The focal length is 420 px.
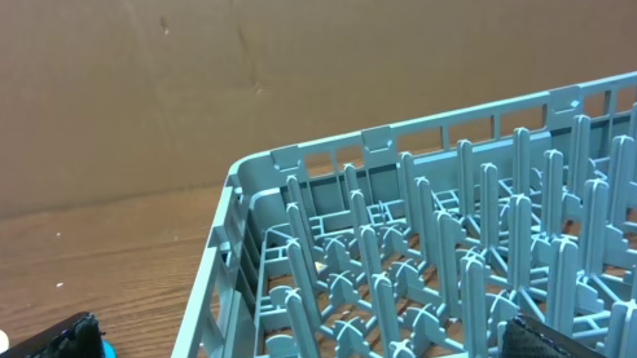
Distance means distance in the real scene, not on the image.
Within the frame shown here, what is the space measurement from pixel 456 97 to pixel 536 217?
24.0 cm

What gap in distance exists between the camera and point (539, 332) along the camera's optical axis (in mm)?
84

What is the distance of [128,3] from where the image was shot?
0.548 metres

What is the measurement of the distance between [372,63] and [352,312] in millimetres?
348

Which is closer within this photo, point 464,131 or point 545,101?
point 545,101

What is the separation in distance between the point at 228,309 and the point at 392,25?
1.376 ft

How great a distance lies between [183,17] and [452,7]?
34.8 centimetres

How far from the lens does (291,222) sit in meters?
0.368

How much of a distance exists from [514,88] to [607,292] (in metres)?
0.346

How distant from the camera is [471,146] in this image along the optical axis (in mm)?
411

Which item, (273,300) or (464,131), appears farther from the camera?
(464,131)

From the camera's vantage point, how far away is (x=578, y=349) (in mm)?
76

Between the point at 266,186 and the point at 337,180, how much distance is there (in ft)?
0.247

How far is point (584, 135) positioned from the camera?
39.5 cm

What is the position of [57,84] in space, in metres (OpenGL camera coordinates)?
(-0.389, 0.141, -0.607)

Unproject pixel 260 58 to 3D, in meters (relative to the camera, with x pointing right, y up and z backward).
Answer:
(-0.079, 0.165, -0.573)

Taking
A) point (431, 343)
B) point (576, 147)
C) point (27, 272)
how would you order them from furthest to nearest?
point (27, 272)
point (576, 147)
point (431, 343)

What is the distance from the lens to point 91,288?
46.4cm

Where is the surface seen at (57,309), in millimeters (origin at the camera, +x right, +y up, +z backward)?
(-284, -142, -440)

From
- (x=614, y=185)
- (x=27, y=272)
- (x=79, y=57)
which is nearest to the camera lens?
(x=614, y=185)

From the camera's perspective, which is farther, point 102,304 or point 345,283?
point 102,304

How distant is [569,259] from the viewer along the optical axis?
24.1 centimetres

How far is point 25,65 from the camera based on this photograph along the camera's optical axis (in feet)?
1.957
